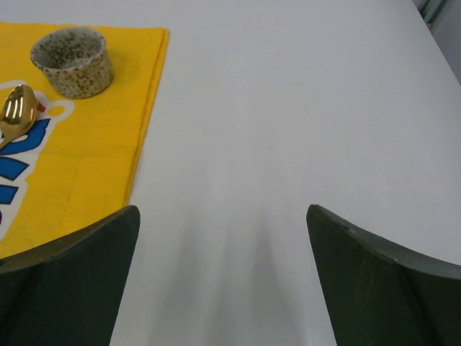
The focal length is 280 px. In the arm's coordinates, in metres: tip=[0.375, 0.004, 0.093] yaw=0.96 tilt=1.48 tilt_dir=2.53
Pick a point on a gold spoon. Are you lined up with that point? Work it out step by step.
Gold spoon: at (18, 114)
Where the gripper would land if lowered straight down: (223, 260)
Offset right in the picture: about -0.196 m
Offset up in the picture: about 0.130 m
Picture right, in the arm's axes = (cos(yaw), sin(yaw)) = (cos(0.96), sin(0.96)) = (0.574, 0.819)
Picture up, in the arm's axes = (-sin(yaw), cos(yaw)) = (-0.819, 0.574)
Move = offset right * picture right + offset up * picture up = -0.196 * (0.574, 0.819) + 0.130 * (-0.819, 0.574) = (-0.219, -0.086) m
Goal = tip + move = (0.375, 0.004) + (-0.219, -0.086) = (0.156, -0.082) m
Length of the move = sqrt((-0.219)^2 + (-0.086)^2) = 0.235 m
Lined up (within 0.02 m)? 0.235 >= 0.02, so no
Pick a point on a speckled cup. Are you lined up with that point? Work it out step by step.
Speckled cup: at (70, 55)
Where the gripper would land if lowered straight down: (223, 260)
Offset right in the picture: about -0.171 m
Offset up in the picture: about 0.217 m
Picture right, in the arm's axes = (cos(yaw), sin(yaw)) = (cos(0.96), sin(0.96)) = (0.574, 0.819)
Picture up, in the arm's axes = (-sin(yaw), cos(yaw)) = (-0.819, 0.574)
Move = offset right * picture right + offset up * picture up = -0.171 * (0.574, 0.819) + 0.217 * (-0.819, 0.574) = (-0.276, -0.015) m
Goal = tip + move = (0.375, 0.004) + (-0.276, -0.015) = (0.099, -0.011) m
Length of the move = sqrt((-0.276)^2 + (-0.015)^2) = 0.276 m
Lined up (within 0.02 m)? 0.276 >= 0.02, so no
